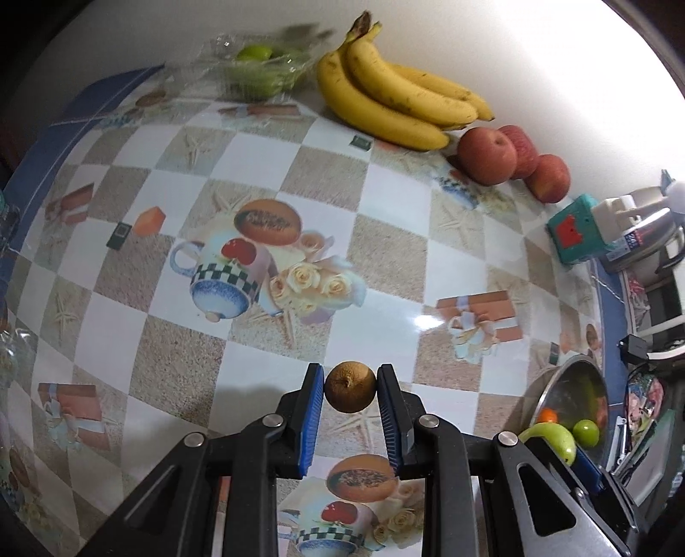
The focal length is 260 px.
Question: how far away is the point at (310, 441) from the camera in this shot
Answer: Somewhere near 7.8 cm.

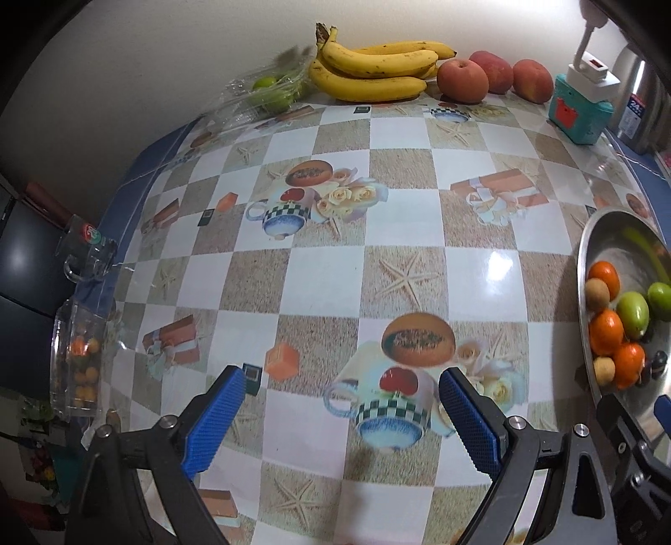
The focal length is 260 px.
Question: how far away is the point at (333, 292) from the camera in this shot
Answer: Somewhere near 20.5 cm.

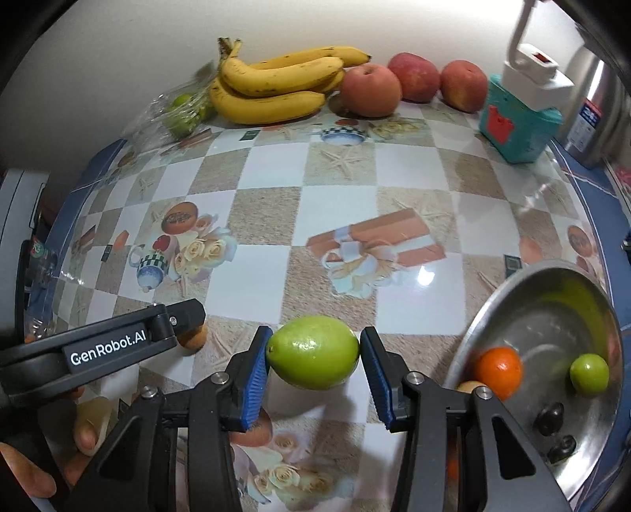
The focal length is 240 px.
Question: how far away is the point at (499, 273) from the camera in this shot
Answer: Somewhere near 15.0 cm.

